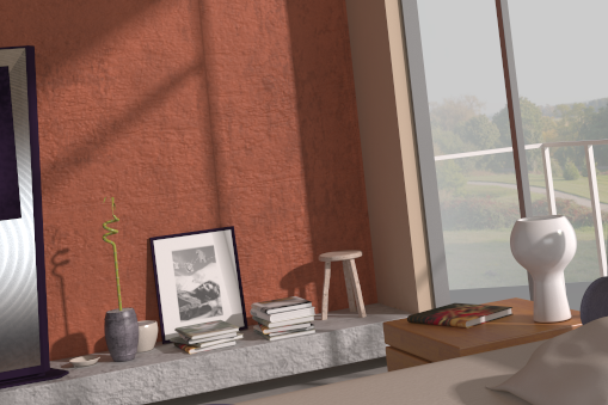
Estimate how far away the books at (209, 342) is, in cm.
537.9
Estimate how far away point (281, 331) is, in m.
5.50
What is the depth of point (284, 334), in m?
5.49
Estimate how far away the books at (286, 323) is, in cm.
550.2
